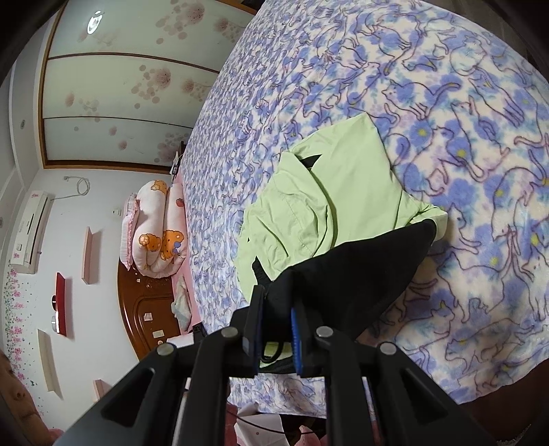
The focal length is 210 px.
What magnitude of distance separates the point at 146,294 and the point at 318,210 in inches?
61.48

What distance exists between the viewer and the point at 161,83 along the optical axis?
1339 mm

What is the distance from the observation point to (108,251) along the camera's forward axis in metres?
1.43

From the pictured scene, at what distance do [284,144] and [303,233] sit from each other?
0.23 metres

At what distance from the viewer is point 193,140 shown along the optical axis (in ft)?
4.29

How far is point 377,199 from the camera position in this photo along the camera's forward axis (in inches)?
11.65

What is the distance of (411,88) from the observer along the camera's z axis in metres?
0.23

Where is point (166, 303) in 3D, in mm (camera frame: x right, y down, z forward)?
(-866, 534, 1448)

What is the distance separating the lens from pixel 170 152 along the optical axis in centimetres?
209.6

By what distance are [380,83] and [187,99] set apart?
2.01 m

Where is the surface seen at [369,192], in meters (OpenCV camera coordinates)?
(0.150, -0.069, 0.306)

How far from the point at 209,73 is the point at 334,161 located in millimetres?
1900

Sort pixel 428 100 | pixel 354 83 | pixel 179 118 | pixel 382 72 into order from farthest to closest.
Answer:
pixel 179 118
pixel 354 83
pixel 382 72
pixel 428 100

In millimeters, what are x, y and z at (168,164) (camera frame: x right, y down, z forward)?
(-1320, -882, 2246)

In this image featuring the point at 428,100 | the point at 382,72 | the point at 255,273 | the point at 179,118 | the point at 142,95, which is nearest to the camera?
the point at 428,100

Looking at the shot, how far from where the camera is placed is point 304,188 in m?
0.44

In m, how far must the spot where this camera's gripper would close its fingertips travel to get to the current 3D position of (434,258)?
0.25

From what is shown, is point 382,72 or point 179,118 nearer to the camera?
point 382,72

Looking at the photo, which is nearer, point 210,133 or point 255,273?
point 255,273

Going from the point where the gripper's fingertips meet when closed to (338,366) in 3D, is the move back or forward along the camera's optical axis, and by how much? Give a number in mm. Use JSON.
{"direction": "back", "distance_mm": 73}

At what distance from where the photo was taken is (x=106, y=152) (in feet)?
5.46

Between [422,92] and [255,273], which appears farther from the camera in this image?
[255,273]

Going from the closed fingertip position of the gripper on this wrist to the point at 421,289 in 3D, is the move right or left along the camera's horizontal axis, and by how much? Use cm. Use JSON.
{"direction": "right", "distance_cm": 21.2}

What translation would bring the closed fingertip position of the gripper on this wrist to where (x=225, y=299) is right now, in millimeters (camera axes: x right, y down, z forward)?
(-192, 206, 628)

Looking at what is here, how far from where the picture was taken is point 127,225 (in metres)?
1.07

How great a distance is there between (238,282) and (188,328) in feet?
2.80

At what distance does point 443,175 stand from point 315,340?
0.29m
